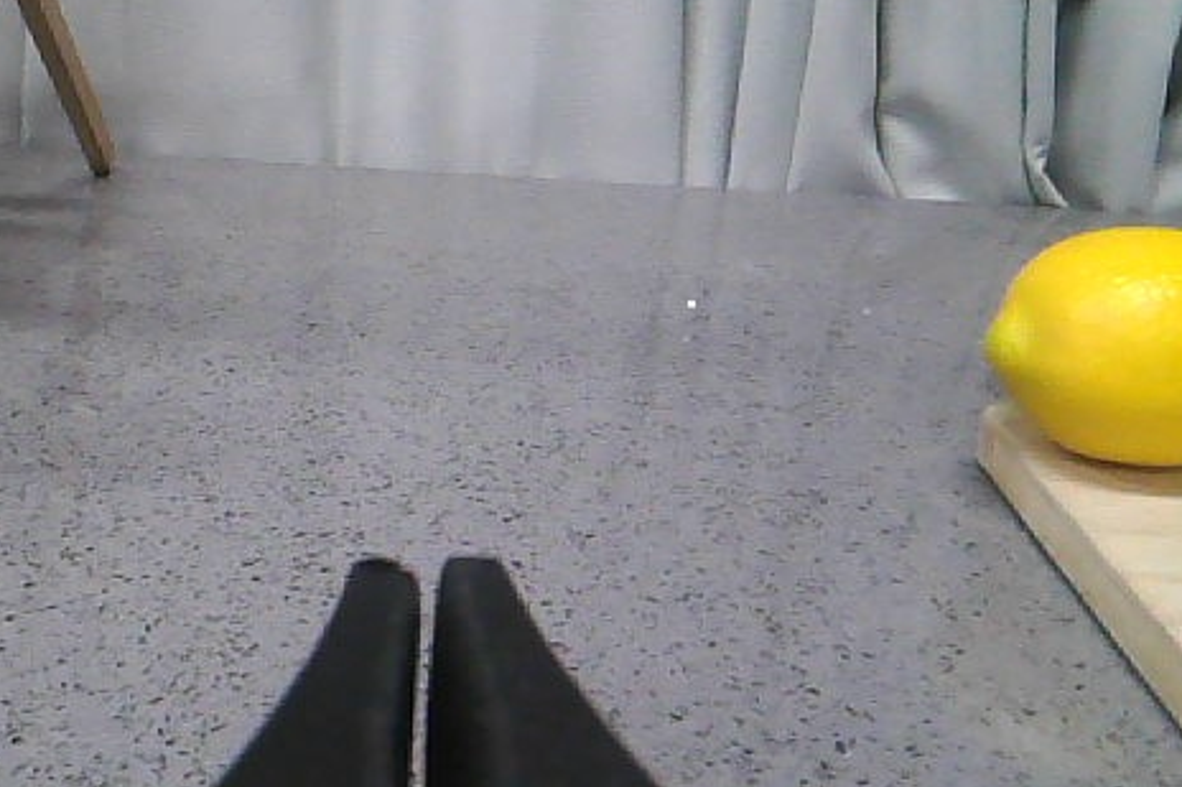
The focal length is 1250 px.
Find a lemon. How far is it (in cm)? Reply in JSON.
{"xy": [1117, 334], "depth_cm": 32.2}
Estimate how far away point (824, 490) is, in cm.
37.0
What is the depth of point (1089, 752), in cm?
26.7
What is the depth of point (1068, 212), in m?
0.69
